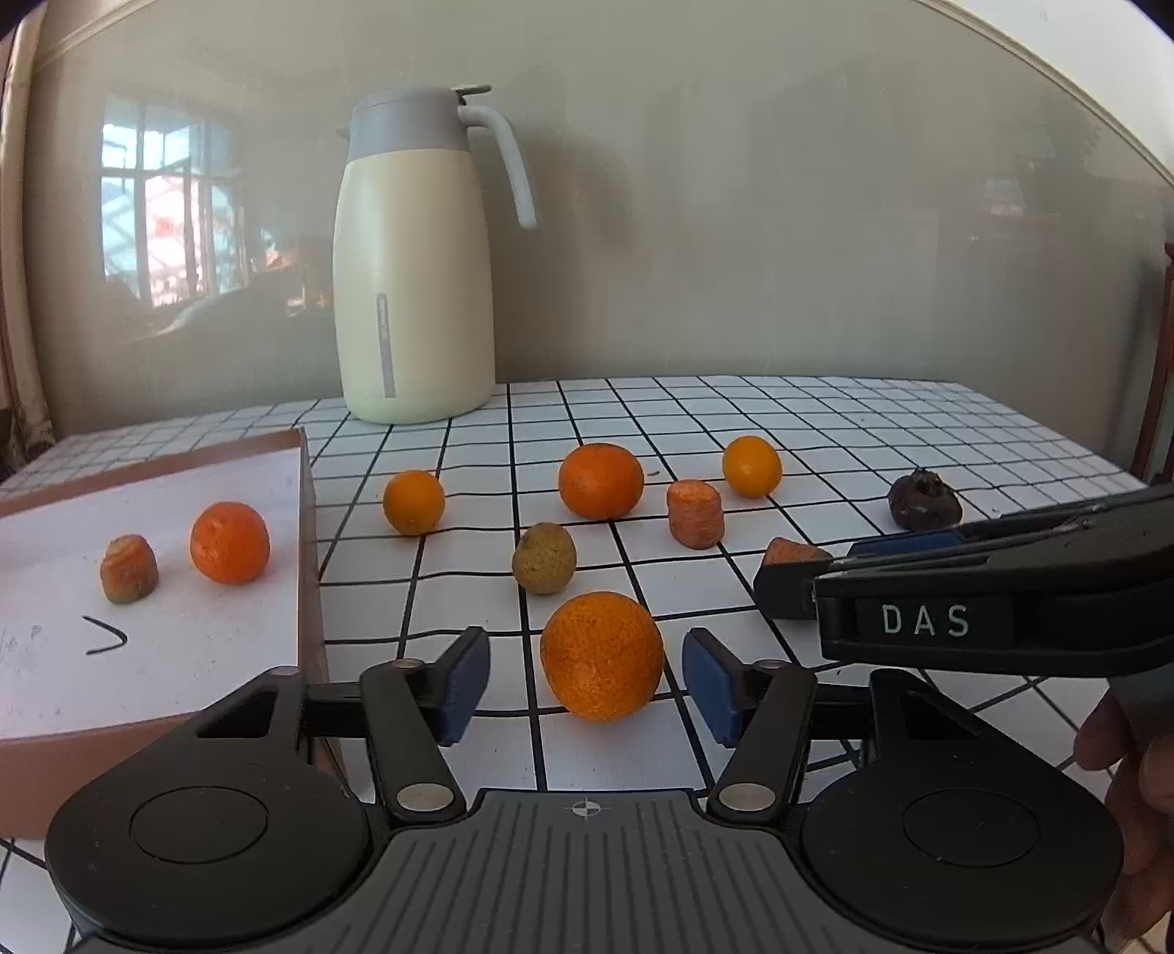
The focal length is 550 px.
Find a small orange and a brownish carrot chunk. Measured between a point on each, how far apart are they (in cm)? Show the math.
Small orange: pixel (601, 647), depth ≈ 15.1 cm
Brownish carrot chunk: pixel (695, 505), depth ≈ 25.0 cm
Difference across the image ≈ 6.1 cm
Depth difference = 25.0 − 15.1 = 9.9 cm
Distance = √(difference across the image² + depth difference²) = √(6.1² + 9.9²) = 11.6 cm
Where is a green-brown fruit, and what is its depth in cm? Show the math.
Position in the image: (544, 558)
Edges: (529, 592), (561, 527)
Apparent size = √((561 − 529)² + (592 − 527)²) = 72 px
True size ≈ 2.9 cm
Depth = focal length × true size ÷ apparent size = 550 × 2.9 ÷ 72 = 22.2 cm
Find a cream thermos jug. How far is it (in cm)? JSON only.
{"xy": [413, 293], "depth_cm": 37.1}
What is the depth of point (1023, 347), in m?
0.619
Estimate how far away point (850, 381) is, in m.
0.556
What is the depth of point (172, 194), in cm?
39.9
